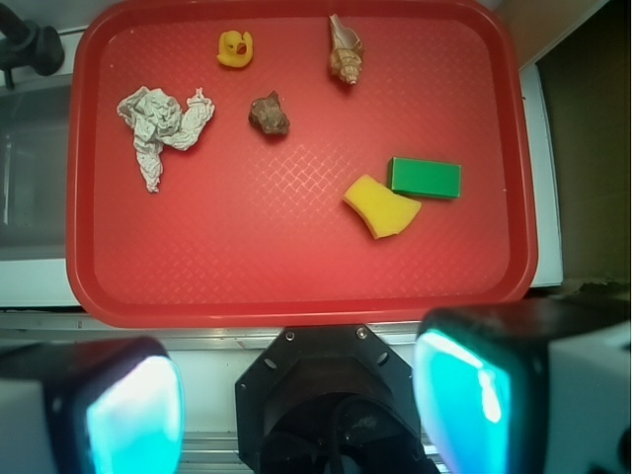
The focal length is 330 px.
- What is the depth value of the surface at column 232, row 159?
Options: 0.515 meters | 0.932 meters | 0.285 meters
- 0.285 meters
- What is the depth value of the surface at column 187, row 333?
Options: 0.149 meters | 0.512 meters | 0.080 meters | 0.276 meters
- 0.276 meters
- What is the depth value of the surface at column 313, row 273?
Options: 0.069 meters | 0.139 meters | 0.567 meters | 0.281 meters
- 0.281 meters
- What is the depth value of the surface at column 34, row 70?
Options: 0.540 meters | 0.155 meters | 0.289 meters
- 0.289 meters
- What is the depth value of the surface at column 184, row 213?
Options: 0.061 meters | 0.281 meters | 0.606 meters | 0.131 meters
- 0.281 meters
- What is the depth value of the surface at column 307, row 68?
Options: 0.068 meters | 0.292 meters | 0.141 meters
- 0.292 meters
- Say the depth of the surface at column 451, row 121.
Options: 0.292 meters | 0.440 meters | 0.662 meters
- 0.292 meters
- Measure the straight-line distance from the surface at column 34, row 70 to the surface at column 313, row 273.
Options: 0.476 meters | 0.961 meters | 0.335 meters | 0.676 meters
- 0.335 meters
